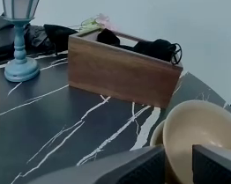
The nearer to the camera, of the spot at pixel (185, 27) and the spot at pixel (117, 109), is the spot at pixel (117, 109).
The nearer to the camera, of the spot at pixel (144, 114) and the spot at pixel (165, 67), is the spot at pixel (165, 67).
The nearer to the camera, of the spot at pixel (133, 111) and the spot at pixel (122, 148), is the spot at pixel (122, 148).
From where the picture was taken, the wooden box at (125, 69) is about 227 millimeters away.
Seen from the camera, the spot at pixel (116, 90) lies at a depth of 256 millimeters.
Measured in 3D, the distance from the spot at pixel (165, 67) to the wooden box at (125, 69) is 67 millimeters.
In the real scene, the spot at pixel (116, 90) and the spot at pixel (133, 111) are separated by 50 millimeters, point to point.
